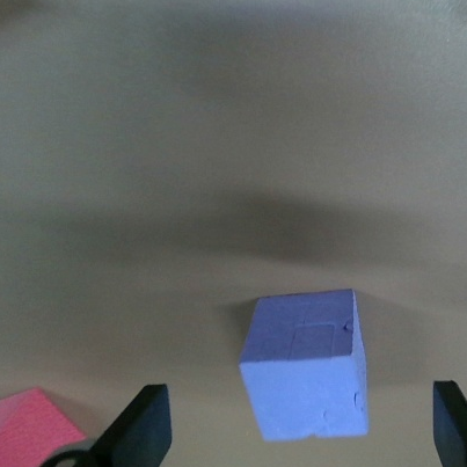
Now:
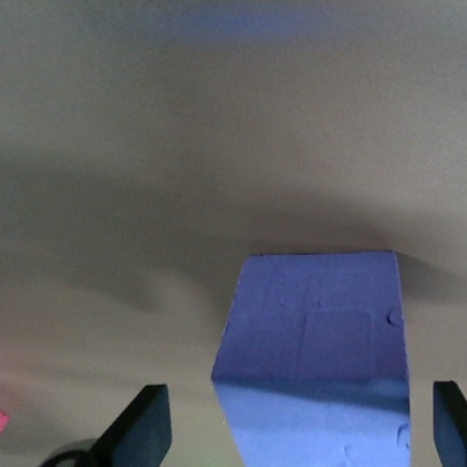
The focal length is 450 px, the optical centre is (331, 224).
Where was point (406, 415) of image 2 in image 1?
[357, 384]
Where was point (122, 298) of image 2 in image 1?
[175, 332]
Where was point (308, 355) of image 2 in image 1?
[296, 350]
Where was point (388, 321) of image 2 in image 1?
[345, 328]
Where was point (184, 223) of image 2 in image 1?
[218, 277]
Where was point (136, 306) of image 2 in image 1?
[184, 338]
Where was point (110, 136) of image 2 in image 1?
[175, 225]
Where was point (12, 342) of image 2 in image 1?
[95, 371]
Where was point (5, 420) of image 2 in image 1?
[81, 439]
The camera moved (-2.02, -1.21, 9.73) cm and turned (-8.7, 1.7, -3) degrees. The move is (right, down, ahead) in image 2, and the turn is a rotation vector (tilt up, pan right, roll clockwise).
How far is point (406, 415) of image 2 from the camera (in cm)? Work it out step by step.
In image 1: (357, 384)
Lens distortion: small
Without the rotation = (357, 384) rotated by (8.7, -1.7, 3) degrees = (337, 311)
Shift in y = 311 - 415 = -104 px
Pixels from centre = 311 - 224 = 87 px
Depth = (focal length × move down - pixels from centre × move ahead) / shift = (450 × (-1.21) - 87 × 9.73) / (-104) = (-544.5 - 846.51) / (-104) = -1391.01 / (-104) = 13.4 cm
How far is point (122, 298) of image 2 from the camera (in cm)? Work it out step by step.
In image 1: (175, 332)
Lens distortion: small
Without the rotation = (175, 332) rotated by (8.7, -1.7, 3) degrees = (160, 254)
Shift in y = 254 - 298 = -44 px
Pixels from centre = 254 - 224 = 30 px
Depth = (focal length × move down - pixels from centre × move ahead) / shift = (450 × (-1.21) - 30 × 9.73) / (-44) = (-544.5 - 291.9) / (-44) = -836.4 / (-44) = 19.0 cm
